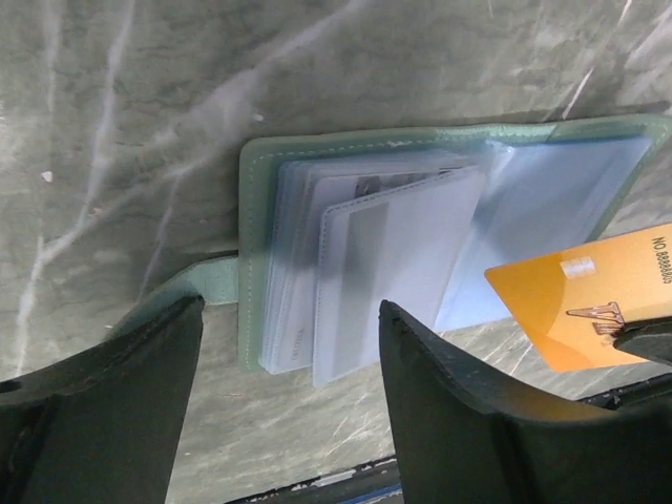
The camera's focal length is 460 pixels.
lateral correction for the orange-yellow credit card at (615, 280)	Right
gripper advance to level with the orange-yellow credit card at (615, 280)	0.006 metres
